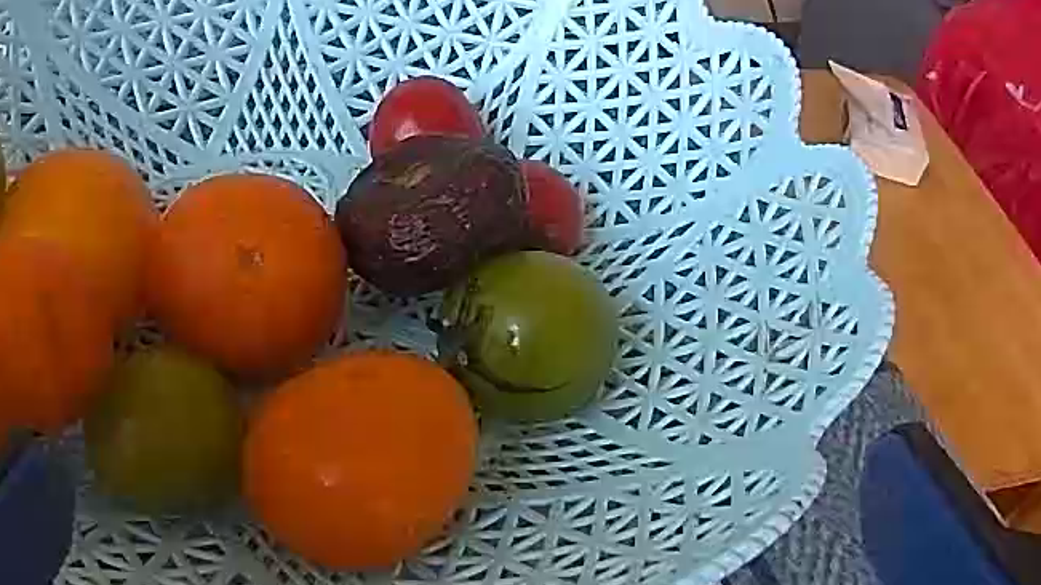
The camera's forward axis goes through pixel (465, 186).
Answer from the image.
Please provide the camera-relative position of the dark avocado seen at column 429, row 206 as an (x, y, z) triple in metres, using the convention x right, y down, z forward. (-0.005, 0.008, 0.186)
